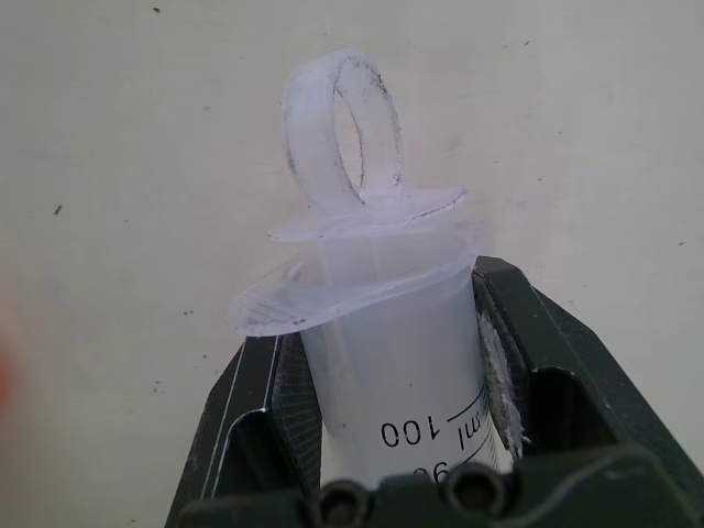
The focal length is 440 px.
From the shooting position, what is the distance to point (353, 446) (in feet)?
0.269

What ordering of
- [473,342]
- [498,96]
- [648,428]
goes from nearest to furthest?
1. [648,428]
2. [473,342]
3. [498,96]

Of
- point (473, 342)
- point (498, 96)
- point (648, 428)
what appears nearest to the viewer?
point (648, 428)

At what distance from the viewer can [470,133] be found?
0.375 ft

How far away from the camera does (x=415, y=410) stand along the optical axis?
80mm

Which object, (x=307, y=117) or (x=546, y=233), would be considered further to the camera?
(x=546, y=233)

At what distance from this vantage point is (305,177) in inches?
2.86

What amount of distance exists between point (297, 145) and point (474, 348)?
4.8 cm

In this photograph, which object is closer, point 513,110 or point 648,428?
point 648,428

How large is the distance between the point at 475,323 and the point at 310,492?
41 millimetres

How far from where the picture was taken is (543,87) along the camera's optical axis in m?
0.112

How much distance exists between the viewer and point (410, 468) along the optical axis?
8.1 centimetres

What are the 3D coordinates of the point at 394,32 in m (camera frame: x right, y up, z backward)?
(0.012, 0.058, -0.109)

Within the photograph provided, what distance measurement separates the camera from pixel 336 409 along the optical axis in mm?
82

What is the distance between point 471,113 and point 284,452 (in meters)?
0.093

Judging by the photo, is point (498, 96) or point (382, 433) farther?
point (498, 96)

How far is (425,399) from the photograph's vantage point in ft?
0.261

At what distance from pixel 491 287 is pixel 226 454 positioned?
0.168ft

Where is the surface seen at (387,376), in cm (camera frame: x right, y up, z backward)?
(0.7, -2.0, -7.7)

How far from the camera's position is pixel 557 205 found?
118 mm

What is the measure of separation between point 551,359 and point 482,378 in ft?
0.071

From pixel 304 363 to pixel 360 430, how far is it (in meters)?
0.017

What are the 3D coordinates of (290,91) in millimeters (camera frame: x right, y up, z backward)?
(-9, 27, -69)
